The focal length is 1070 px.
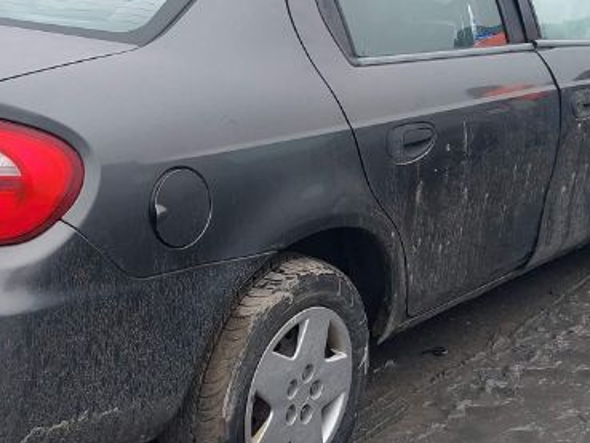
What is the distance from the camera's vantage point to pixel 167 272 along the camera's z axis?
7.20 ft

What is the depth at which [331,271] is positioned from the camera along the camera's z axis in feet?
8.67

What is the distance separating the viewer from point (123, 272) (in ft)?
6.92

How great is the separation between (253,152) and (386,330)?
854 millimetres

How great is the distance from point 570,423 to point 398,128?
110 centimetres

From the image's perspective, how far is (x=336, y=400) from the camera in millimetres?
2778

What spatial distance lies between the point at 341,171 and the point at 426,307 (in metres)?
0.68

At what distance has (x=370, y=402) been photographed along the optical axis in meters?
3.31

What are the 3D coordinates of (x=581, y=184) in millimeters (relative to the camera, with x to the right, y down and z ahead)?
(955, -124, 3672)

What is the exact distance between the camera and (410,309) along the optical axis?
303cm

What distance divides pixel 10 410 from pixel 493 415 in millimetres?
1692

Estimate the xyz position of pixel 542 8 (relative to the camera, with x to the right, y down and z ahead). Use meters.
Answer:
(0.80, -0.69, 3.54)

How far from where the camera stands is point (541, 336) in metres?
3.85

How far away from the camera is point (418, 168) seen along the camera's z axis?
2842 mm

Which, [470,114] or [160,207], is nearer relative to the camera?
[160,207]

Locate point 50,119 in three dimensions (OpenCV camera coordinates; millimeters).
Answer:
(-471, -197, 2020)

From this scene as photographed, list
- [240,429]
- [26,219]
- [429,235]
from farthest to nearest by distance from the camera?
[429,235] > [240,429] > [26,219]

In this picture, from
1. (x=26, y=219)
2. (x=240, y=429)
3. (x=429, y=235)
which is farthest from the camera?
(x=429, y=235)

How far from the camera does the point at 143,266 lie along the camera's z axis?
2140mm

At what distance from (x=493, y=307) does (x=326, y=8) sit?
1.76 m

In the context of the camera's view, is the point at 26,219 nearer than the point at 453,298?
Yes

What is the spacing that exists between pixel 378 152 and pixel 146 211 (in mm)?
782

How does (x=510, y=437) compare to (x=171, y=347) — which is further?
(x=510, y=437)
